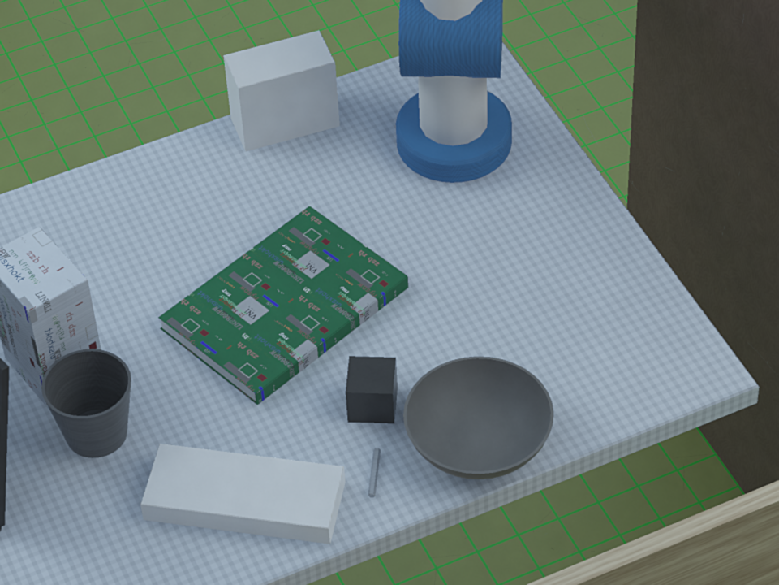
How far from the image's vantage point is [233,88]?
2.74 meters

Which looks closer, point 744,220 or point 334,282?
point 334,282

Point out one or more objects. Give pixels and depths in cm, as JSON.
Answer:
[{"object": "box", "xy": [243, 493], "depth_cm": 243.0}]

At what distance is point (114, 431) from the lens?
2.47 meters

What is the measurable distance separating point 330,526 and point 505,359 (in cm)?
28.5

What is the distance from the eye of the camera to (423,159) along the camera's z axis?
2720 millimetres

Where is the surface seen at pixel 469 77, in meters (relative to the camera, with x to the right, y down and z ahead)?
(0.086, -0.231, 2.658)

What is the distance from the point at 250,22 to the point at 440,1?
1.33 meters

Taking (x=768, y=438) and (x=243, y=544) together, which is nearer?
(x=243, y=544)

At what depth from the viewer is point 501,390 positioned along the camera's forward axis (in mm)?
2515

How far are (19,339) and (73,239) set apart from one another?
22.4 centimetres

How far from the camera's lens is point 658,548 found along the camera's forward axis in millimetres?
2229

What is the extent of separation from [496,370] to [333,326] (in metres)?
0.18

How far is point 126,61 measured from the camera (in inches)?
151.18

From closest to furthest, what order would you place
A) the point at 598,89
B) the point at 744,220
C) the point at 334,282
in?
the point at 334,282 → the point at 744,220 → the point at 598,89

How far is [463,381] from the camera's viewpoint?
2.52 m

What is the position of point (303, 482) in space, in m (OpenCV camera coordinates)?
(-0.085, 0.187, 2.437)

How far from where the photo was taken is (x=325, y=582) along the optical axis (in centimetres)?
317.5
